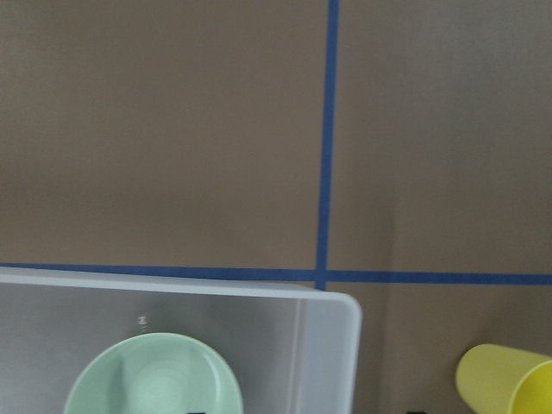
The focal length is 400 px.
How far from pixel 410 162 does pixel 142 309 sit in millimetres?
252

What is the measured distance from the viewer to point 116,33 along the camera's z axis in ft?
1.025

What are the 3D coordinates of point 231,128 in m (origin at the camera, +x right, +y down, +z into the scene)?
(-0.036, -0.065, 0.325)

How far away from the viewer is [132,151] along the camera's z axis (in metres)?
0.312

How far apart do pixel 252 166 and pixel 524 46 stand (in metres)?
0.281

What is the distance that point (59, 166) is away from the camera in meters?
0.303

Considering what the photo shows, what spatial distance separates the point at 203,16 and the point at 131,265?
206 millimetres

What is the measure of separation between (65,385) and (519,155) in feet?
1.399

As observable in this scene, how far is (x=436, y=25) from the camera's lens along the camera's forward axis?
1.173 ft

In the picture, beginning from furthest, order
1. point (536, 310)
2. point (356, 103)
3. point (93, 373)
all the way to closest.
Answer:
1. point (536, 310)
2. point (356, 103)
3. point (93, 373)

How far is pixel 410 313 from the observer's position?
1.131 feet

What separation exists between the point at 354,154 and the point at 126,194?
0.188m

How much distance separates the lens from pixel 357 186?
34.1cm

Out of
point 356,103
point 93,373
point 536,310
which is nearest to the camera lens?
point 93,373

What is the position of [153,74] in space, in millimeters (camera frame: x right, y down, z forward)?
(-97, -106, 316)

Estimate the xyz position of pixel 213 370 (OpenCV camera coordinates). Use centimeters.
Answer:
(-4.9, 12.6, 31.4)

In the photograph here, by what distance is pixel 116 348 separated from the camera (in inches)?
11.82

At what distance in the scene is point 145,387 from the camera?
306 millimetres

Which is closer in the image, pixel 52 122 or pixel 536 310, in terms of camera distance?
pixel 52 122

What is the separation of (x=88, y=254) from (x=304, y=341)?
0.182m

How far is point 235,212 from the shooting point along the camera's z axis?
0.323 m

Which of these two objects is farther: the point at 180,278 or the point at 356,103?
the point at 356,103

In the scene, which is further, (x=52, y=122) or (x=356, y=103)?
(x=356, y=103)
